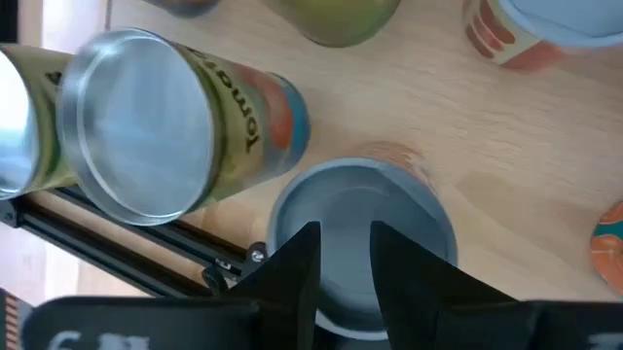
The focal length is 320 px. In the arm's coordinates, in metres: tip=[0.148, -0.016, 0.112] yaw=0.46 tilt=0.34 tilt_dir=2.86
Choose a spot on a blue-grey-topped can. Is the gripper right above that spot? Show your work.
Blue-grey-topped can: pixel (368, 192)
Spot straight below the gripper: (349, 223)
Gap right in the image ≈ 0.007 m
Gap up in the image ≈ 0.012 m
Image right, in the arm's axes = (cos(yaw), sin(yaw)) = (cos(0.46), sin(0.46)) = (0.896, 0.444)
Image up, in the arm's axes = (-sin(yaw), cos(yaw)) = (-0.444, 0.896)
Move = gap right × image right + gap up × image up = 0.007 × (0.896, 0.444) + 0.012 × (-0.444, 0.896) = (0.001, 0.014) m
Goal = tip + move = (0.148, -0.016) + (0.001, 0.014) = (0.149, -0.002) m
Length of the move = √(0.001² + 0.014²) = 0.014 m
Lined up (within 0.02 m)? 0.014 < 0.02, so yes
